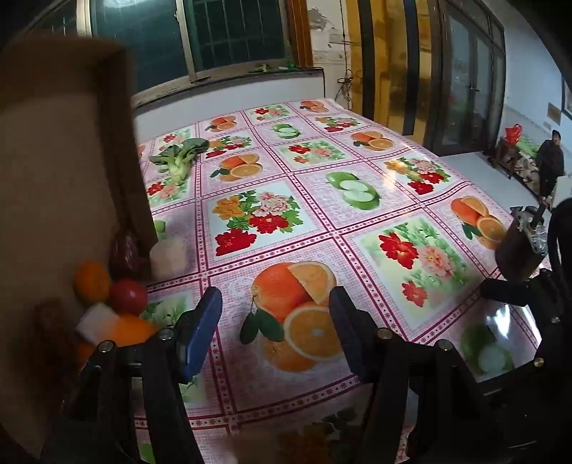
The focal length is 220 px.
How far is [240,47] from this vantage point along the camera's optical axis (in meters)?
1.006

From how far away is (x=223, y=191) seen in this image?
27.5 centimetres

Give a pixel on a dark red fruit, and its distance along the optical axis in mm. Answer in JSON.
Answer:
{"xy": [123, 251], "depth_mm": 155}

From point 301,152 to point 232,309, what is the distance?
27.3cm

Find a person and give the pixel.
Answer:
(550, 164)

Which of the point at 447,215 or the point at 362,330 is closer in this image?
the point at 362,330

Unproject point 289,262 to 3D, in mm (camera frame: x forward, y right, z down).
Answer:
(184, 12, 24)

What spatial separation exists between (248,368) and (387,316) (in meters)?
0.104

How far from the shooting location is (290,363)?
12.4cm

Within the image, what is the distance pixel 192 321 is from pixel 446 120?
275.6cm

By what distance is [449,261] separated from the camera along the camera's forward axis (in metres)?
0.158

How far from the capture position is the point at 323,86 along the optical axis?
3.830 ft

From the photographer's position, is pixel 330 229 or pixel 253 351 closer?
pixel 253 351

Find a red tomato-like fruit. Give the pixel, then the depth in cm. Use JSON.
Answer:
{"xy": [128, 296], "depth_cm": 12.5}

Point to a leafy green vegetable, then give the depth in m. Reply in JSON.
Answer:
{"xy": [178, 157], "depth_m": 0.335}

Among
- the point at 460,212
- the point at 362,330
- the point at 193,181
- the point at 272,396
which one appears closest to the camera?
the point at 362,330

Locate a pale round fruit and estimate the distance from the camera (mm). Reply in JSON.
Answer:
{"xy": [168, 257], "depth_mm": 175}

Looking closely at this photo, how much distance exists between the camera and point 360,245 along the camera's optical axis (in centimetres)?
18.7

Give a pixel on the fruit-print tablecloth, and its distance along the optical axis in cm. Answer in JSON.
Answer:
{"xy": [321, 221], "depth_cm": 21.6}

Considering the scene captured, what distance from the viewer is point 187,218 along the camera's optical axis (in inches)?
9.61

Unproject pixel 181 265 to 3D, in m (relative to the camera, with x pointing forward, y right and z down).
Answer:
(0.186, -0.084, 0.029)

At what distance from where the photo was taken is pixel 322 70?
108.0 centimetres

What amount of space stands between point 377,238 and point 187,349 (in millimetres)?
180
